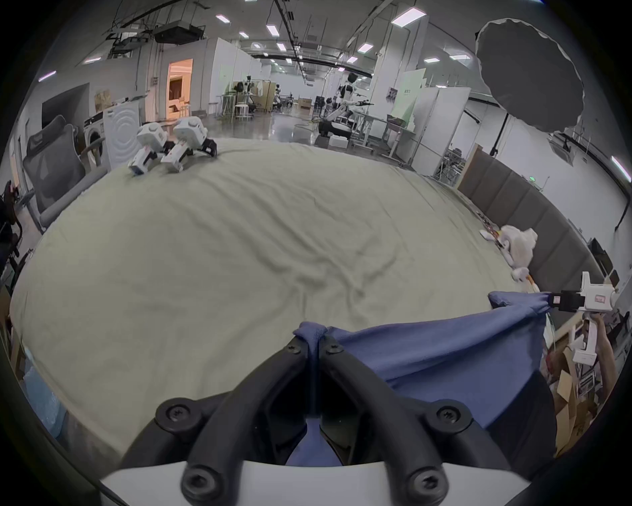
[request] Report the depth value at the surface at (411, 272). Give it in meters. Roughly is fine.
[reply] 0.35 meters
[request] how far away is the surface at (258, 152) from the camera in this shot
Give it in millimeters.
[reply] 691 millimeters
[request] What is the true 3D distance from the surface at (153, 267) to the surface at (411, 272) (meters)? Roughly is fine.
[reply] 0.47 meters
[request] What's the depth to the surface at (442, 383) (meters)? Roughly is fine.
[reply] 0.15 meters
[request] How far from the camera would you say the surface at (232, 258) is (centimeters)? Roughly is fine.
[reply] 29 centimeters
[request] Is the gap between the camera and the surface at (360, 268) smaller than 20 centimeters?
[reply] no
